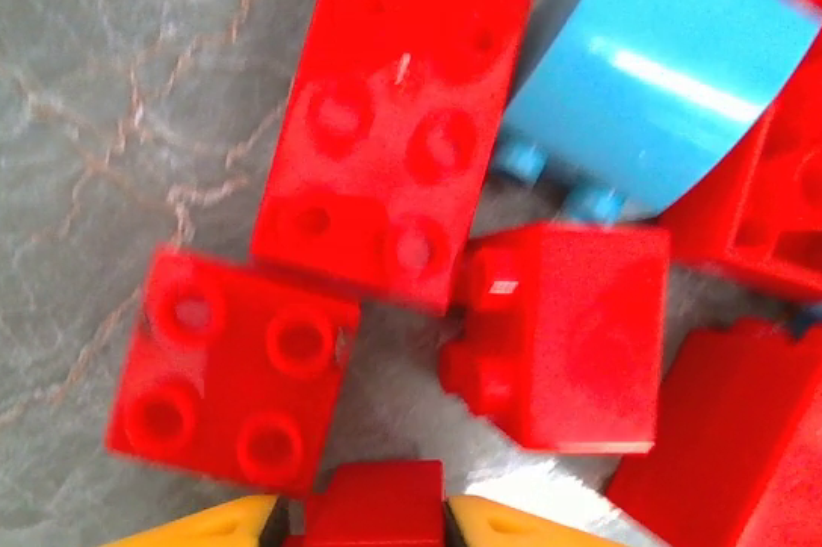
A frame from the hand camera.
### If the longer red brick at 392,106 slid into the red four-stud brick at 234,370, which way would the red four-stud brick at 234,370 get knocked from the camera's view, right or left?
Left.

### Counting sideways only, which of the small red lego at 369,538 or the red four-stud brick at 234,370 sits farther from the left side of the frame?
The small red lego.

